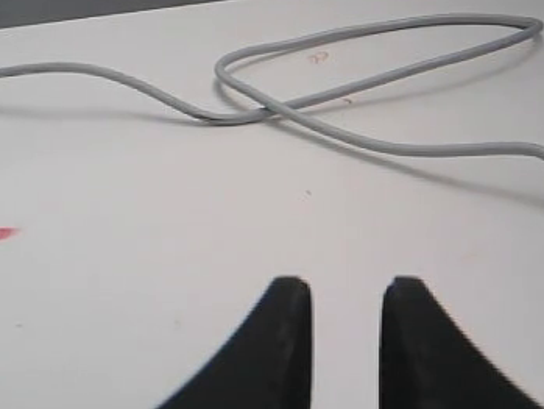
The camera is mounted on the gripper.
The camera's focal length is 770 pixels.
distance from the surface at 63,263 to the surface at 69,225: 32 mm
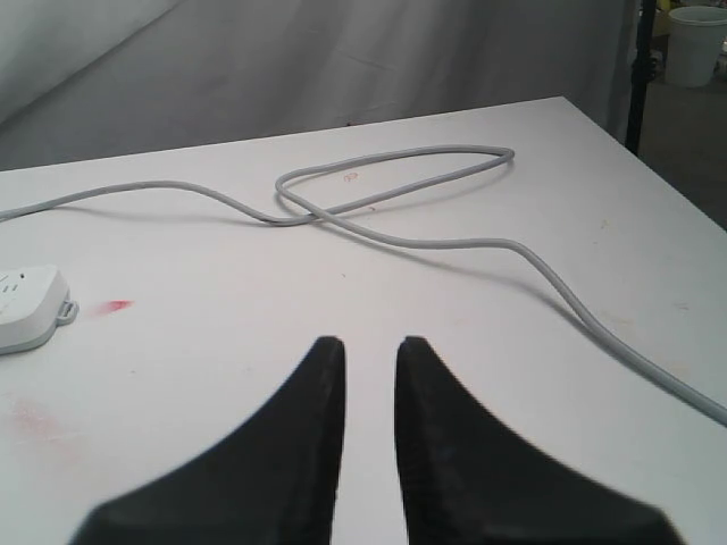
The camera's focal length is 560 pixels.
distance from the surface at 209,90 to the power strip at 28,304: 587 mm
